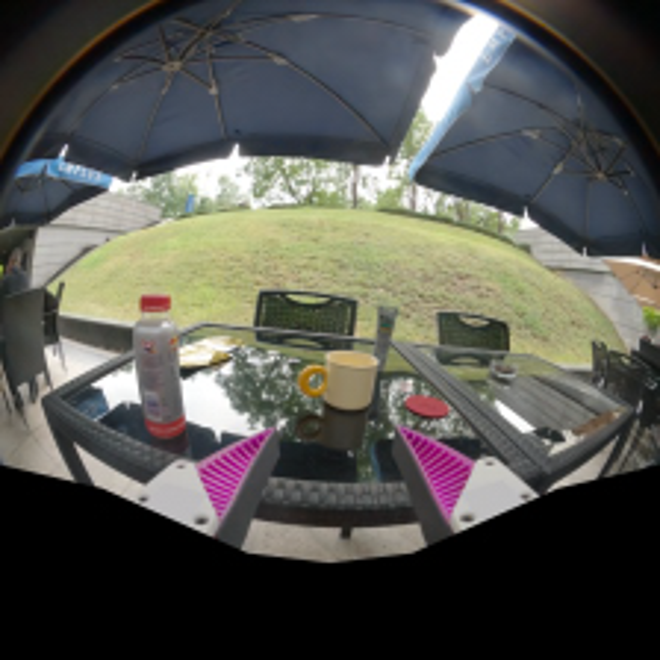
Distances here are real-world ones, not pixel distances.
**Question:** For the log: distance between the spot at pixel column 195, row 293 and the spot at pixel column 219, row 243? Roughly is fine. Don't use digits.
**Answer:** one hundred twenty-eight centimetres

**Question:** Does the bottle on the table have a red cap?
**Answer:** Yes, it does.

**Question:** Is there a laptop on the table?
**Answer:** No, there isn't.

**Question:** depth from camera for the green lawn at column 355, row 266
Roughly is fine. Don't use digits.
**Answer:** three hundred ninety-five centimetres

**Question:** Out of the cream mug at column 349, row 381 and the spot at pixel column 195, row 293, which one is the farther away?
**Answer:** the spot at pixel column 195, row 293

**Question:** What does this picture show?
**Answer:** A gripper with pink ribbed fingers faces a glass-topped outdoor table holding a bottle, a mug and a few other items, with dark umbrellas overhead and a grassy slope behind.

